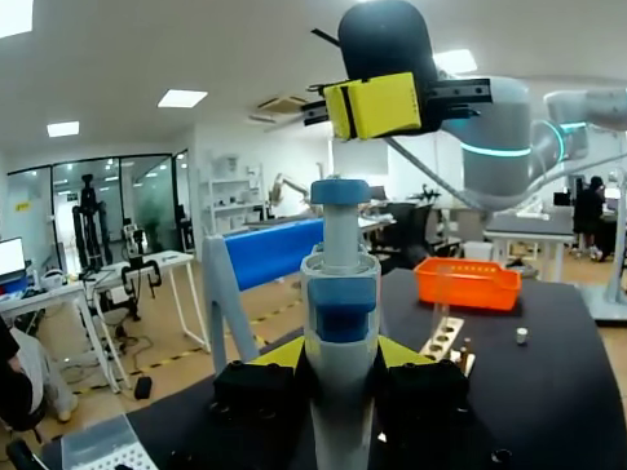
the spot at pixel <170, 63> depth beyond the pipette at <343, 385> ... 7 feet
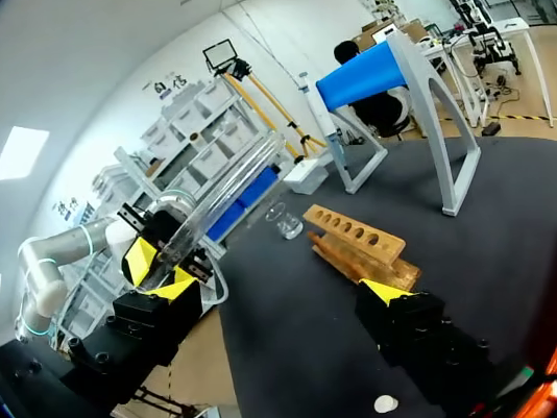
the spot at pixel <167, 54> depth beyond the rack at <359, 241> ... 5 feet
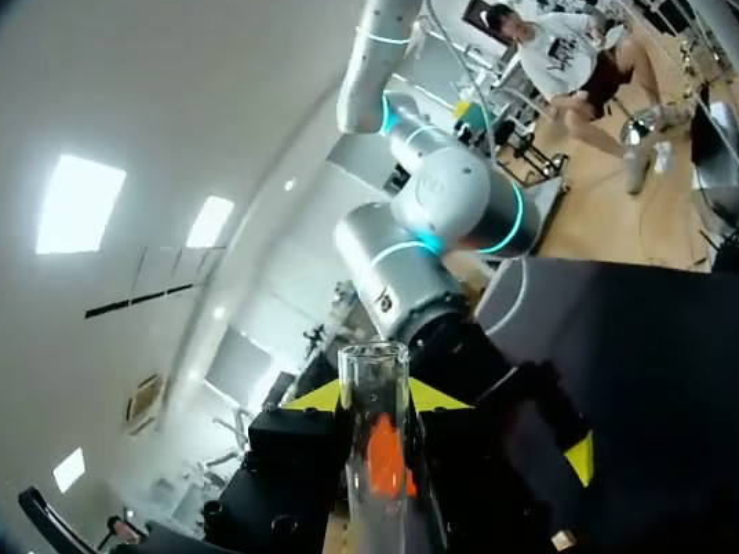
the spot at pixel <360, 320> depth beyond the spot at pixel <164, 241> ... 5 feet
